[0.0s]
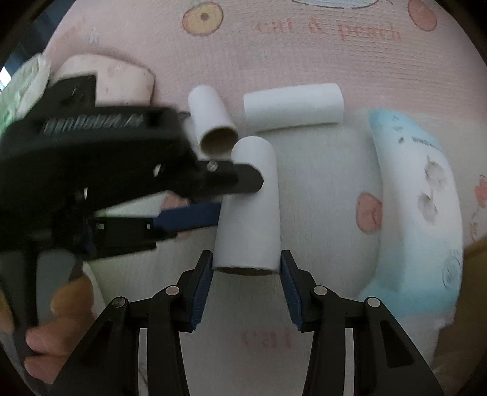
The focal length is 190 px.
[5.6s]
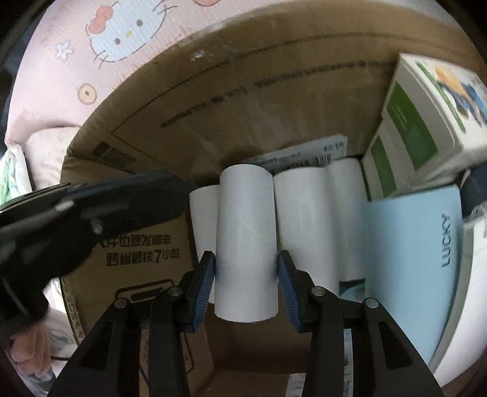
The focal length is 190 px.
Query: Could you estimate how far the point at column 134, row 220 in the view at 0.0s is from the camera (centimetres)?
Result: 11.3
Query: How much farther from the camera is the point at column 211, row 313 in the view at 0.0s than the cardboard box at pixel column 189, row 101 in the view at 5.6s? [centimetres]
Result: 6.1
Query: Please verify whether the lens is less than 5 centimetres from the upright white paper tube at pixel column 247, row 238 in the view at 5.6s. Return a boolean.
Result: false
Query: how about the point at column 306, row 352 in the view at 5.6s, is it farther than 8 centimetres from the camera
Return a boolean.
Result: true
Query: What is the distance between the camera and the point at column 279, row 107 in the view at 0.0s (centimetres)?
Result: 15.8
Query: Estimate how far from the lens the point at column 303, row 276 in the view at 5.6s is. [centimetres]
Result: 8.7
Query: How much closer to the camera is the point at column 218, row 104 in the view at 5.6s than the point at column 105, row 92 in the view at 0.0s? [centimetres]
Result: 14.0
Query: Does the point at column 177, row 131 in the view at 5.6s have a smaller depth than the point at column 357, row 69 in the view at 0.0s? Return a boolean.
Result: true
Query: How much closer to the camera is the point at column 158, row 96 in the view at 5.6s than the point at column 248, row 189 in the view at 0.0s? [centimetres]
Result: 4.0
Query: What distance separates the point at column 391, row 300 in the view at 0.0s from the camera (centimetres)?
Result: 7.5
